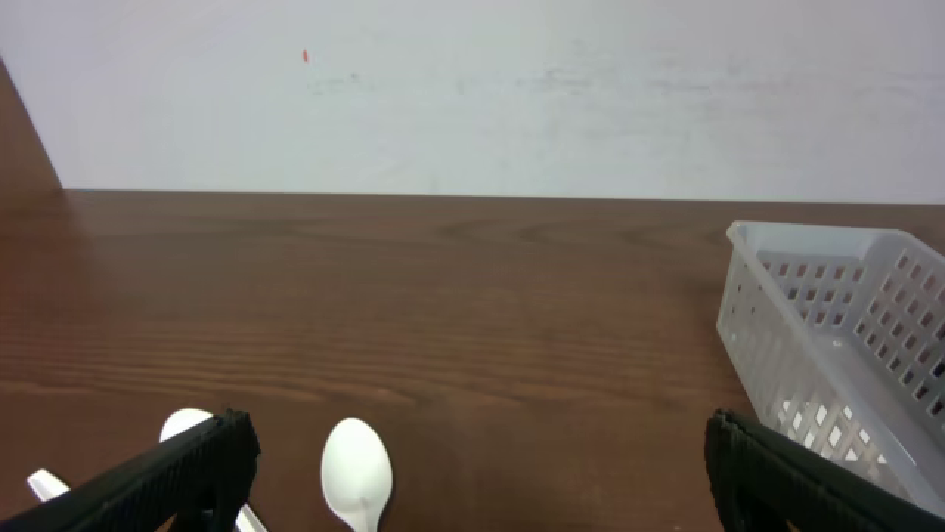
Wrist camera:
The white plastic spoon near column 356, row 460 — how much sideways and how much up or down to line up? left by 0.067 metres / down by 0.145 metres
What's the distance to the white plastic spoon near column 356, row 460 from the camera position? roughly 0.271 metres
